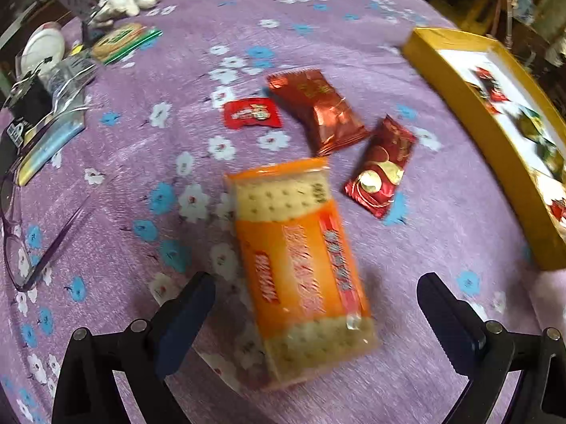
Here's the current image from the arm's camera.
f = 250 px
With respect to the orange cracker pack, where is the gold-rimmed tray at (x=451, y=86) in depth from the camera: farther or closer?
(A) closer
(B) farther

B

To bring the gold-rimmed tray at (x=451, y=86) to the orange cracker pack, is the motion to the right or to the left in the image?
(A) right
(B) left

B

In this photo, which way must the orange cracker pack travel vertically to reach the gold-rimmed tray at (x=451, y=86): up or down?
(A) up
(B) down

A

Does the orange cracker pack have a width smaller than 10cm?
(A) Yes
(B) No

A

